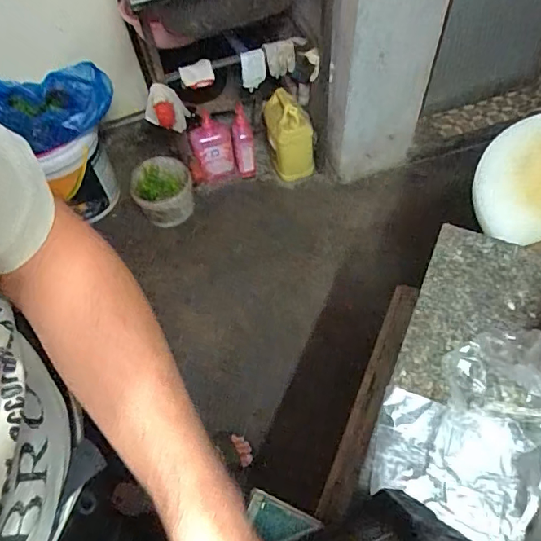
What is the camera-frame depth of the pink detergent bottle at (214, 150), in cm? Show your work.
Opposite edges: (204, 110), (213, 181)
Actual size parallel to the image plane ≈ 25.0 cm
Size in the image = √((213 - 204)² + (181 - 110)²) = 72 px
Focal length ≈ 490 px
Depth = focal length · actual size / size in the image = 490 · 25.0 / 72 = 170.1 cm
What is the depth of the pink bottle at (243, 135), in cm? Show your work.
Opposite edges: (238, 102), (248, 177)
Actual size parallel to the image plane ≈ 26.1 cm
Size in the image = √((248 - 238)² + (177 - 102)²) = 76 px
Depth = focal length · actual size / size in the image = 490 · 26.1 / 76 = 168.3 cm
